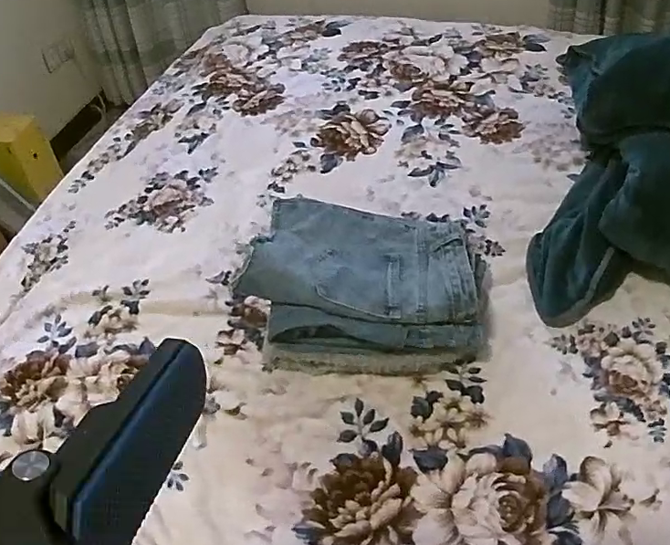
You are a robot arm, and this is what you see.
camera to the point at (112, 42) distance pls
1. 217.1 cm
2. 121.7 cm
1.
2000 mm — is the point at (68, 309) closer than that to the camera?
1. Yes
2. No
1.
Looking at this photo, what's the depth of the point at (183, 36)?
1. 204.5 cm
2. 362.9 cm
1.
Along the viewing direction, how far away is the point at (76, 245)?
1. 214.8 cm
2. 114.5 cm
2.
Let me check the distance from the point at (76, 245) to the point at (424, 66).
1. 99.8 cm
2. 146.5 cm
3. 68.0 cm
1.
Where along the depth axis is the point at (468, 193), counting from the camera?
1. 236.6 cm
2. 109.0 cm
2.
